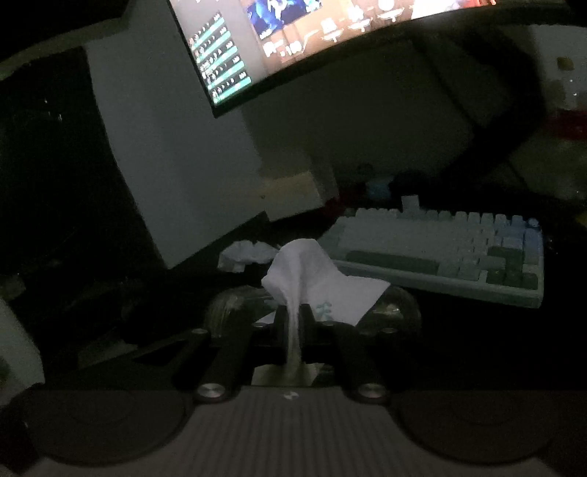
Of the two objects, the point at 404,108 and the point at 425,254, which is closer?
the point at 425,254

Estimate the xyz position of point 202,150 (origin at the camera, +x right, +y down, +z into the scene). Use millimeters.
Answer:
(-342, -360, 987)

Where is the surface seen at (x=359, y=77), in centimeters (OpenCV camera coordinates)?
(13.9, -33.3, 47.0)

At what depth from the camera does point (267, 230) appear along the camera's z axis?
0.567m

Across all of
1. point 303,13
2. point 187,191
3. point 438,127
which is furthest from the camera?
point 187,191

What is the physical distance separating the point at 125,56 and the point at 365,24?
4.516ft

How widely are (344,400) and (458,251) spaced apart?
0.878 ft

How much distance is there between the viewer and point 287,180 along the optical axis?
0.547 meters

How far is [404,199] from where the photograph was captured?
1.348 ft

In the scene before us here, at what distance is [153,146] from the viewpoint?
111.3cm

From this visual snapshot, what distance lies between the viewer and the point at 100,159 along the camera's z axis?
3.345ft

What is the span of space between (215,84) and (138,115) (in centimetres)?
98.5

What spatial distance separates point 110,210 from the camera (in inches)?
42.93

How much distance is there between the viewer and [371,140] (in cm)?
52.9

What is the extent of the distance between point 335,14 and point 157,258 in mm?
1312

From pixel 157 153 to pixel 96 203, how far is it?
37.7cm

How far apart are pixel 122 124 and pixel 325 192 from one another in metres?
1.068

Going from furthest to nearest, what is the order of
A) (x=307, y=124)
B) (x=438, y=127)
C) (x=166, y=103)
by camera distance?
(x=166, y=103) → (x=307, y=124) → (x=438, y=127)

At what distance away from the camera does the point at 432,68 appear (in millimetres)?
363

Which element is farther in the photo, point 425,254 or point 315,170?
point 315,170

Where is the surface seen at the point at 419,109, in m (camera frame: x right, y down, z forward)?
(0.237, -0.245, 0.425)

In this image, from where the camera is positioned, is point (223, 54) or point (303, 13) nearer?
point (303, 13)

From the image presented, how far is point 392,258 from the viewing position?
0.980 ft
